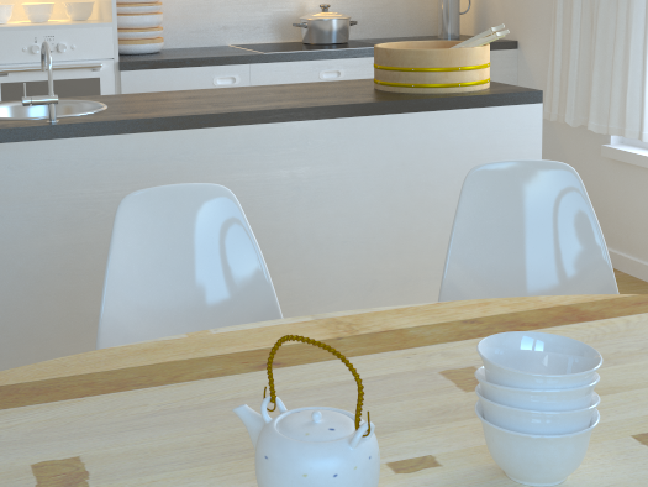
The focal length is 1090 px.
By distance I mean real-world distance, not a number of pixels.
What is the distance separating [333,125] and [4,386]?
167cm

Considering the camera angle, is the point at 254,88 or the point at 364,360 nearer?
the point at 364,360

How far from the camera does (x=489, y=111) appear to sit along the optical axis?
3.37 m

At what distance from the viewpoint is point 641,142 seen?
4.73 meters

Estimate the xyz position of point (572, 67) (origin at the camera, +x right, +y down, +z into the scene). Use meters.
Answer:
(1.09, -0.78, 4.83)

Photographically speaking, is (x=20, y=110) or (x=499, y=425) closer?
(x=499, y=425)

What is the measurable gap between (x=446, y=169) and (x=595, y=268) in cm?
90

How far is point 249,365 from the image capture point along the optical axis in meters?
1.79

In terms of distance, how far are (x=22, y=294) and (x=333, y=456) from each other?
74.9 inches

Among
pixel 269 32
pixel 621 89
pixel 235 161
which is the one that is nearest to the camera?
pixel 235 161

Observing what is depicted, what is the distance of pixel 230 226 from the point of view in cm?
237

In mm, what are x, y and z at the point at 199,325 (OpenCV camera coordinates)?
(-268, 175, 2357)

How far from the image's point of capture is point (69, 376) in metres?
1.74

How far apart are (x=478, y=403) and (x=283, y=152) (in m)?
1.81

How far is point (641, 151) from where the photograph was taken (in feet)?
15.2

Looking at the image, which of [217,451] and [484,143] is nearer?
[217,451]

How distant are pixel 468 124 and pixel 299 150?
555 mm

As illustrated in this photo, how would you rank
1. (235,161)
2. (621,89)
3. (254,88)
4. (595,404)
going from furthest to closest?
(621,89)
(254,88)
(235,161)
(595,404)

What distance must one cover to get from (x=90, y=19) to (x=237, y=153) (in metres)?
2.23

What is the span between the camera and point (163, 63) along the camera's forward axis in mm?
4765

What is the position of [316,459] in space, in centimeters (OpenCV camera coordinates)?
(-1, 24, 124)

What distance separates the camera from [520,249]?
8.42ft

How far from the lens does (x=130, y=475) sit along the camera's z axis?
1.42 metres
